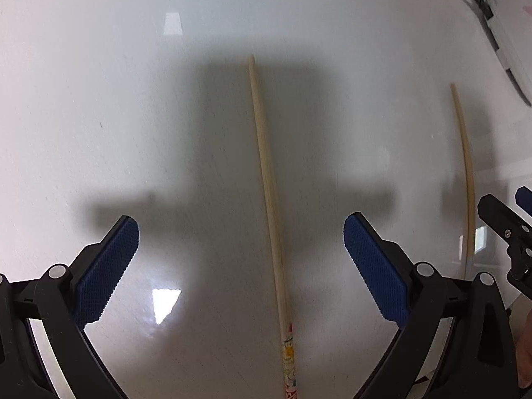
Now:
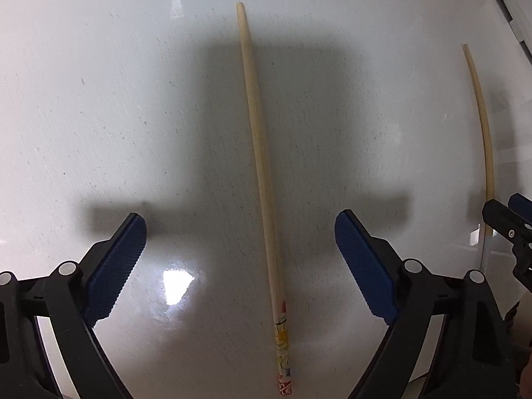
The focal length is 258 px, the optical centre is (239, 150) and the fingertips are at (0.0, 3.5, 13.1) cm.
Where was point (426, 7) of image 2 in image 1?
[414, 38]
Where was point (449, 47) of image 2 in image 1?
[435, 74]
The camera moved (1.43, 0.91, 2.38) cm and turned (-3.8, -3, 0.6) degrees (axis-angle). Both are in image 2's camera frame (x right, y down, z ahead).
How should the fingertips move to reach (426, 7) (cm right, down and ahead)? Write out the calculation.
In image 1: (414, 38)
Lens distortion: too large to triangulate
Depth by eye ~ 15.2 cm
Right of the camera ~ 16.2 cm
Down from the camera ~ -12.4 cm
Offset = (right, down, depth) - fingertips = (16.2, -12.4, 15.2) - (0.0, 3.5, 13.1) = (16.2, -15.9, 2.1) cm
Is that point where the fingertips would close? no
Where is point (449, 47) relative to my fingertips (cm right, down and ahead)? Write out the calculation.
In image 1: (435, 74)
Lens distortion: too large to triangulate
Depth by eye ~ 14.7 cm
Right of the camera ~ 17.5 cm
Down from the camera ~ -8.5 cm
Offset = (right, down, depth) - fingertips = (17.5, -8.5, 14.7) - (0.0, 3.5, 13.1) = (17.5, -12.0, 1.6) cm
Is that point where the fingertips would close? no
